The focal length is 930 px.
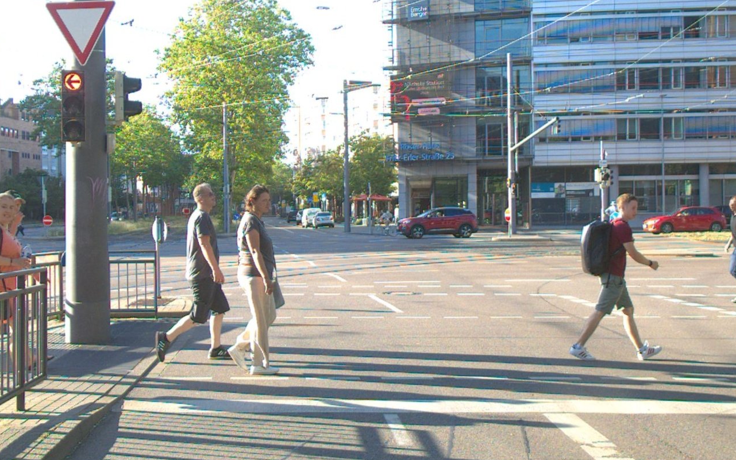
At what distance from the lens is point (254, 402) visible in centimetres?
756

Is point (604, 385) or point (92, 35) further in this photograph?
point (92, 35)

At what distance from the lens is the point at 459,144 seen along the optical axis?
67.5m

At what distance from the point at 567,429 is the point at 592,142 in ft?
196

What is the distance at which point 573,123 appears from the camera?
6472cm

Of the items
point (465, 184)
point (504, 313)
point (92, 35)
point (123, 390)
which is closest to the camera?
point (123, 390)

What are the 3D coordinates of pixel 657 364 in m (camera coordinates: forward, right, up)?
(9.83, 3.00, -1.32)

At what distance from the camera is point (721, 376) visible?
9.12m

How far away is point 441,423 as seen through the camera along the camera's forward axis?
6.94 metres

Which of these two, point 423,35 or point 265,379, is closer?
point 265,379

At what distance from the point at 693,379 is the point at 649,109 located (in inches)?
2290

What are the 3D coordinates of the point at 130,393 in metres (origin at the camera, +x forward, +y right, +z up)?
(7.90, -2.04, -1.34)

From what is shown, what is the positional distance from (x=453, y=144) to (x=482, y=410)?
60.9 meters

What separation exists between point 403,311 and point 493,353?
458 centimetres

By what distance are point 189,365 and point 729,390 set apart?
16.7 feet

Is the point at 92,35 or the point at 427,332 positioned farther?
the point at 427,332

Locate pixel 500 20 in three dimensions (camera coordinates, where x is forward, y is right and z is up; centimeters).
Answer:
(6681, 948, 1429)

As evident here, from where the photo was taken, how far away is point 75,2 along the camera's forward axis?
10.8 meters

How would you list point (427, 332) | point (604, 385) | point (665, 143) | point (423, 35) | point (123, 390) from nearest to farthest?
point (123, 390) < point (604, 385) < point (427, 332) < point (665, 143) < point (423, 35)

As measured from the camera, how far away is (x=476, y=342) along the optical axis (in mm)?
11184

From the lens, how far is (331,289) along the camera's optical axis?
61.6 ft

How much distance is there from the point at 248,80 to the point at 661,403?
6384cm

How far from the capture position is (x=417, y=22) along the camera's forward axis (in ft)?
224
